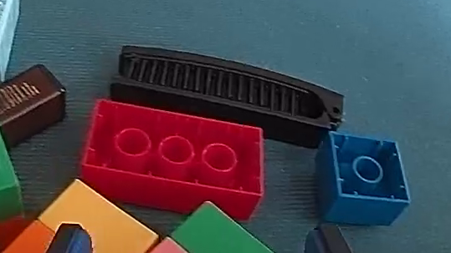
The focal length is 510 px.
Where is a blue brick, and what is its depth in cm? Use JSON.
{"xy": [363, 179], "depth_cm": 19.7}
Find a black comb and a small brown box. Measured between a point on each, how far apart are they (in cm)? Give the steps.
Black comb: pixel (228, 91), depth ~ 21.5 cm
Small brown box: pixel (20, 103), depth ~ 18.5 cm
Offset in the image plane ~ 7.9 cm
Depth offset = 21.5 - 18.5 = 3.0 cm
Straight-line distance = sqrt(offset in the image plane**2 + depth offset**2) = sqrt(7.9**2 + 3.0**2) = 8.5 cm
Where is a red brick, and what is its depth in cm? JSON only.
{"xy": [173, 158], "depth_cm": 18.6}
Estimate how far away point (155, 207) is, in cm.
18.3
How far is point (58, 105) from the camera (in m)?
0.195
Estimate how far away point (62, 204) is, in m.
0.148
